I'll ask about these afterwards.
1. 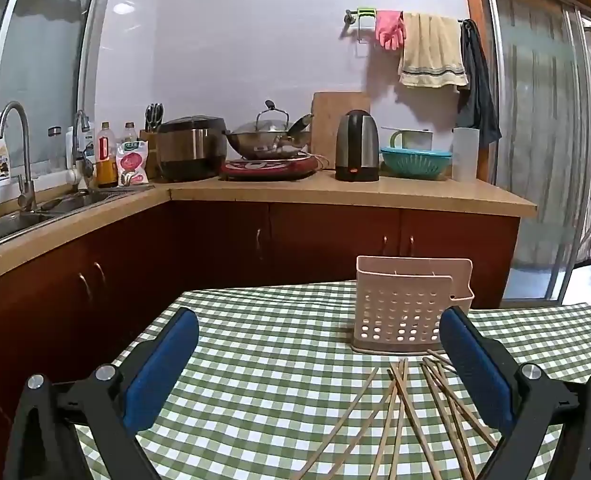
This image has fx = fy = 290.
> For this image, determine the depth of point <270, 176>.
0.922m.
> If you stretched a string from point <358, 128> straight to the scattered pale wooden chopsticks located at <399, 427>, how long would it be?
0.794m.
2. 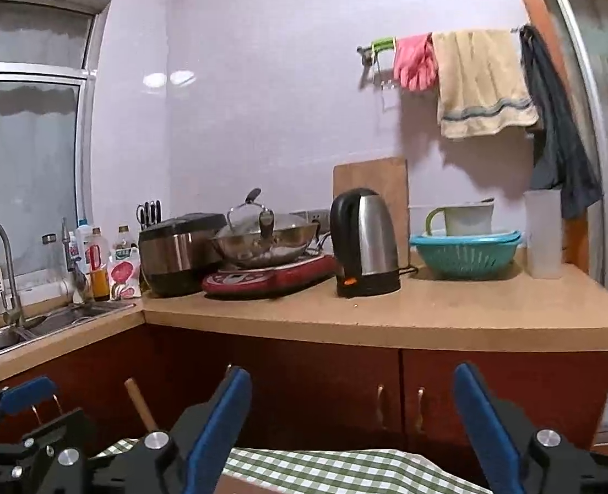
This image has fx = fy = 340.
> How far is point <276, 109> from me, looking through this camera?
1.266m.
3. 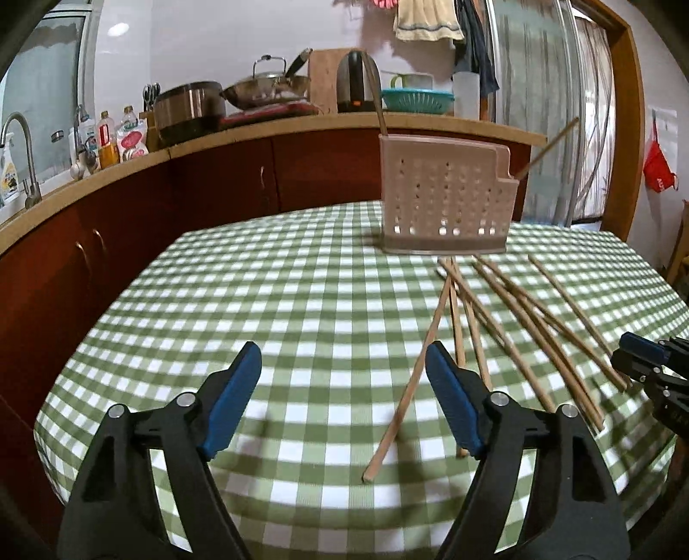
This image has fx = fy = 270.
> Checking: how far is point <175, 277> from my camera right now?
0.319m.
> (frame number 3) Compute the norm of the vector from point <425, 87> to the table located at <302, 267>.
0.938m.
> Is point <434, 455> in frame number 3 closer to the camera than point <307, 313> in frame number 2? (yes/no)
Yes.
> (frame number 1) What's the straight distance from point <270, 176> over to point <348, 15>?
0.860m.
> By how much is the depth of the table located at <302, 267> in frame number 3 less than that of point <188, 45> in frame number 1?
0.951m.
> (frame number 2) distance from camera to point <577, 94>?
0.779m.
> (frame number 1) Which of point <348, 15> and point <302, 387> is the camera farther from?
Point <348, 15>.
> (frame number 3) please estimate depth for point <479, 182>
0.274m.
